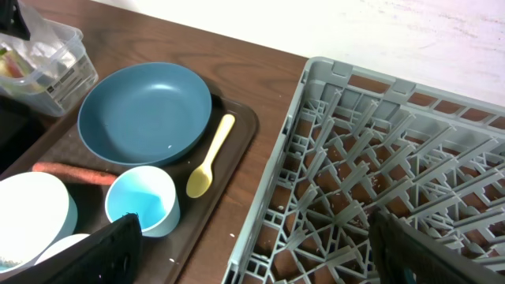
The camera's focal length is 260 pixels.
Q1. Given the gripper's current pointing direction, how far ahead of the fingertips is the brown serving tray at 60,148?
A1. I'd say 0.291m.

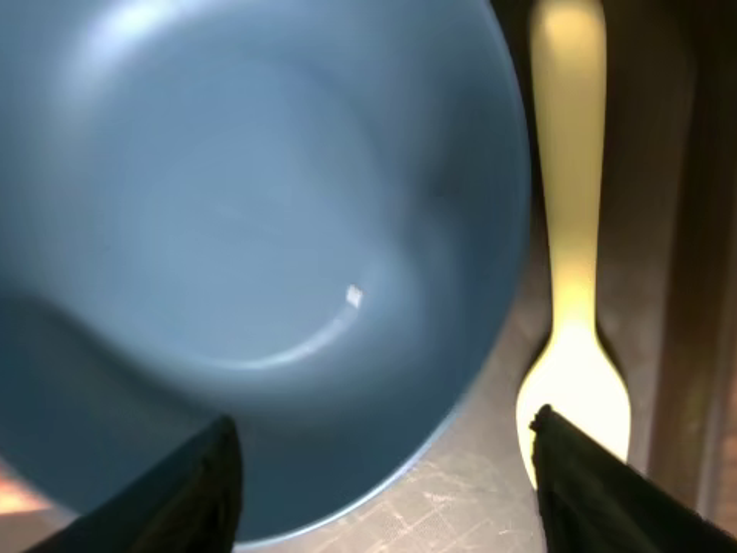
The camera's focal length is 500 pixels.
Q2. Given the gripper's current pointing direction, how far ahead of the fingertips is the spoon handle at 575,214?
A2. I'd say 0.075m.

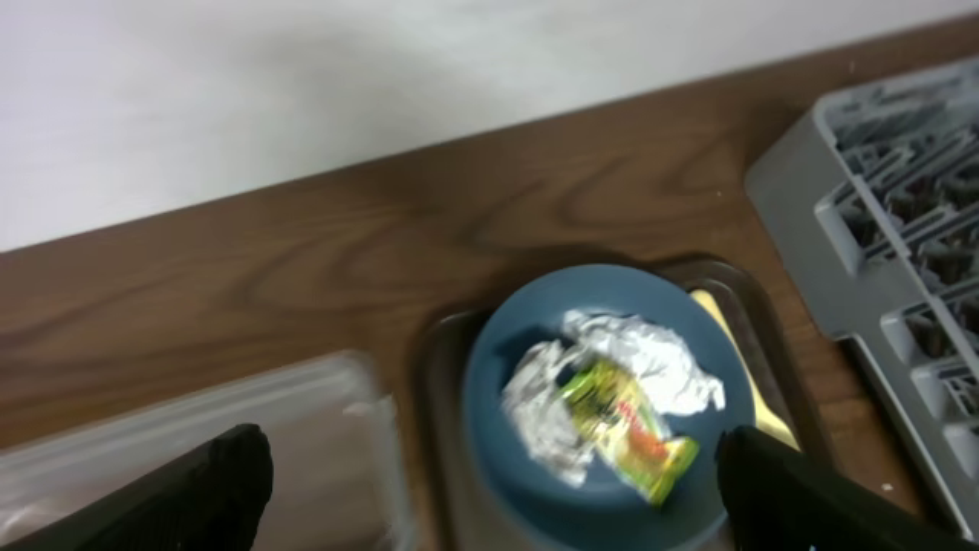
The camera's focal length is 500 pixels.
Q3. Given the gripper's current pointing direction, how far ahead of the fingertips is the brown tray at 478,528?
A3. I'd say 0.171m.

